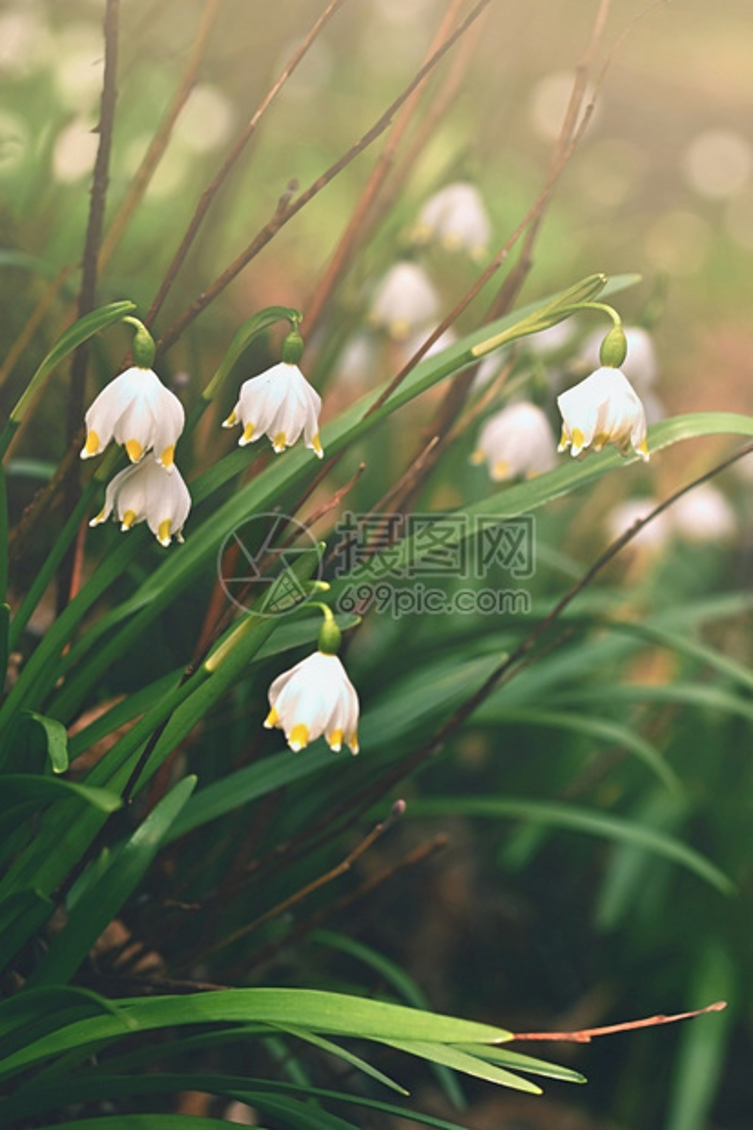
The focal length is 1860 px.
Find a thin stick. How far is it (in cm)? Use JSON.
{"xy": [299, 892], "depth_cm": 42.4}
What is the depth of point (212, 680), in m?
0.38
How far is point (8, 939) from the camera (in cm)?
39.6
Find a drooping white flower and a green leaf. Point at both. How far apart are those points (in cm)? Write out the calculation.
Drooping white flower: at (135, 418), depth ≈ 36.9 cm
Green leaf: at (248, 503), depth ≈ 42.8 cm
Offset in the image plane ≈ 2.4 cm
Depth offset = 42.8 - 36.9 = 5.9 cm
Straight-line distance = √(offset in the image plane² + depth offset²) = √(2.4² + 5.9²) = 6.4 cm
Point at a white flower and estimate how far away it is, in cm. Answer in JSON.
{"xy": [314, 704], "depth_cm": 37.9}
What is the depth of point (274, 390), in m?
0.38
